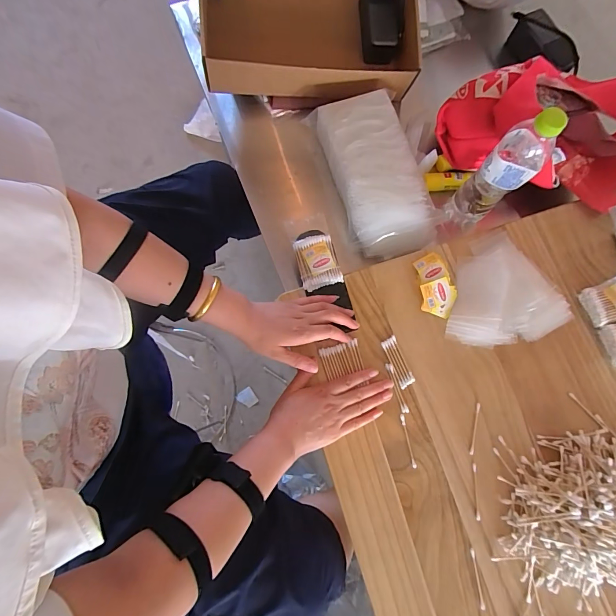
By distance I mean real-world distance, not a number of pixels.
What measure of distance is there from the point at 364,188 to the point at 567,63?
0.463m

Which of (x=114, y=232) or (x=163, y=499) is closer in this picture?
(x=114, y=232)

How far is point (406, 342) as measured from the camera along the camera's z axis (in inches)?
20.60

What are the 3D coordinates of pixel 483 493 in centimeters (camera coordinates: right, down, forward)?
(24.2, 25.6, 48.6)

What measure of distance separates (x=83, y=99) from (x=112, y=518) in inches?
52.73

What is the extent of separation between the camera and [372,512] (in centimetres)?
47.6

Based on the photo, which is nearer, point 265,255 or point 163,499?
point 163,499

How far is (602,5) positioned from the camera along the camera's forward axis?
47.59 inches

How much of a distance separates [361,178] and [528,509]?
524 mm

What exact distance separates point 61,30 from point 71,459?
5.369 feet

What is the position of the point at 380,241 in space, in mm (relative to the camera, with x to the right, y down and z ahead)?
(116, -107, 565)

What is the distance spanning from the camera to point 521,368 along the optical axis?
0.518 meters

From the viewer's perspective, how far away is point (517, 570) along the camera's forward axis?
0.462 metres

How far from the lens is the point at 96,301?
24.5 cm

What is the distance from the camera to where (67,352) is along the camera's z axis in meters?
0.247

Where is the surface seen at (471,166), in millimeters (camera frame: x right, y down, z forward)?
(271, -236, 587)

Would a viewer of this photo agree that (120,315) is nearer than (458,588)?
Yes

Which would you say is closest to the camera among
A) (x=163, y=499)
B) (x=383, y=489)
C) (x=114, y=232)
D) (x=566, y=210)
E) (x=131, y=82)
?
(x=114, y=232)

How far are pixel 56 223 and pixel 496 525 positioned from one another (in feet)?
1.945

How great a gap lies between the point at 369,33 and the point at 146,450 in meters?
0.774

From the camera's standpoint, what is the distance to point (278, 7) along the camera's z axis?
65.6 cm

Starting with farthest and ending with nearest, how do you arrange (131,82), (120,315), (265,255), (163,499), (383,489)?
(131,82) → (265,255) → (383,489) → (163,499) → (120,315)

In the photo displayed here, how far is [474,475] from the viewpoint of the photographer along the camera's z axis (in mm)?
489
